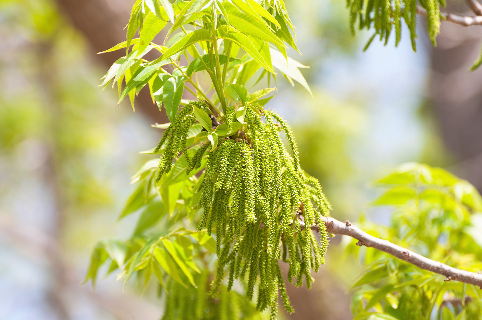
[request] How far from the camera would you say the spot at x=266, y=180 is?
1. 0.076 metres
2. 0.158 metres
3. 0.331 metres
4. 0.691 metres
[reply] 3. 0.331 metres
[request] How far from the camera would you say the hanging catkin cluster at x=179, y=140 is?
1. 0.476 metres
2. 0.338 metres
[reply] 2. 0.338 metres
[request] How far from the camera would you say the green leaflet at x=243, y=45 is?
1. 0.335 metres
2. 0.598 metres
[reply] 1. 0.335 metres
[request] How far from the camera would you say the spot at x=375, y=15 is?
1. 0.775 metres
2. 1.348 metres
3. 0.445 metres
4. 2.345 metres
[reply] 3. 0.445 metres
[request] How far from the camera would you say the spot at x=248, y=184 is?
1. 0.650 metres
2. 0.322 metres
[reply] 2. 0.322 metres
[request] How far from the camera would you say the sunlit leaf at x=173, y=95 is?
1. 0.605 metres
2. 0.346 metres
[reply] 2. 0.346 metres
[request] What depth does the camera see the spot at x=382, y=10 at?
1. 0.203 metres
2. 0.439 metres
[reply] 2. 0.439 metres
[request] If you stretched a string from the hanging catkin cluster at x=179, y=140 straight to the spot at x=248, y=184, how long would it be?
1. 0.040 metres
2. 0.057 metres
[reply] 2. 0.057 metres
